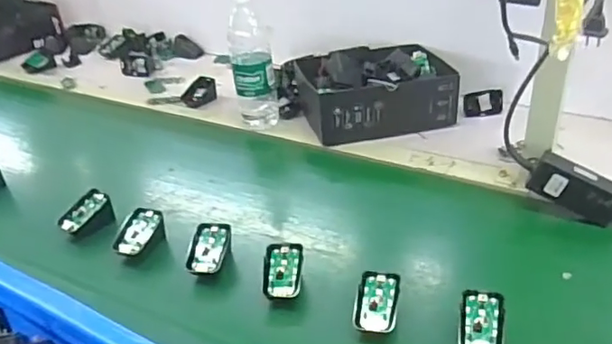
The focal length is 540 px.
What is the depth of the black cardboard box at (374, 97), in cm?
94.8
